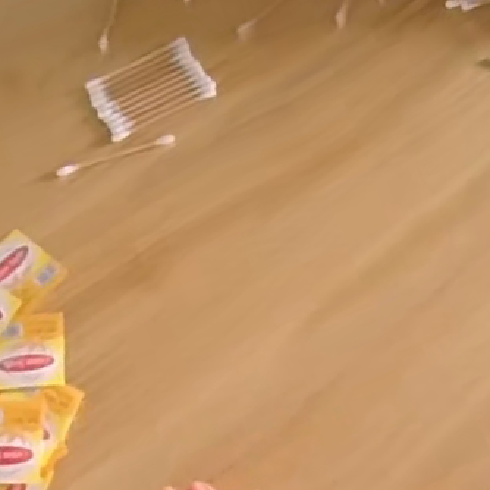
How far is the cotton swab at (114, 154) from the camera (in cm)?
54.8
